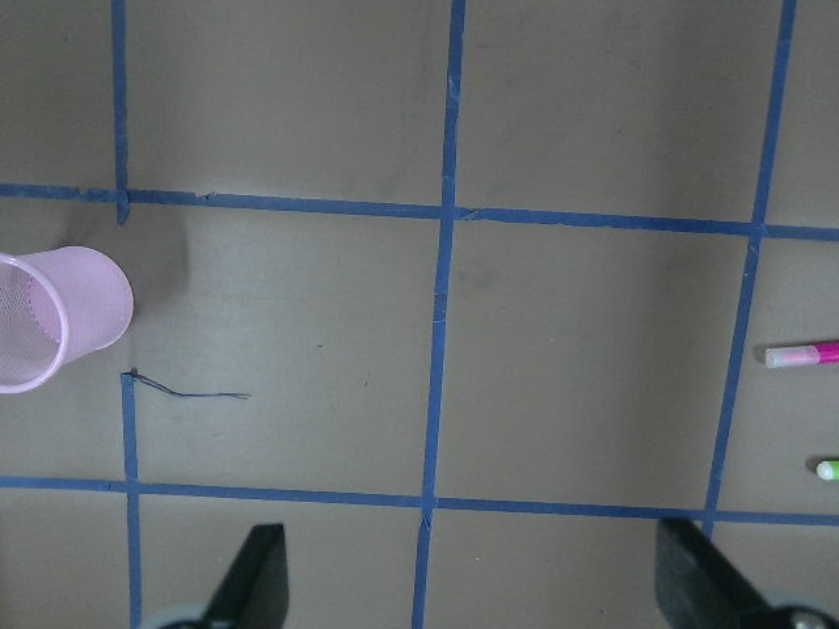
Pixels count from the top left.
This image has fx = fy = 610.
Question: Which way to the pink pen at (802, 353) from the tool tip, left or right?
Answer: right

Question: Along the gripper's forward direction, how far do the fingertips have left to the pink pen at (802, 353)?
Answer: about 0.320 meters

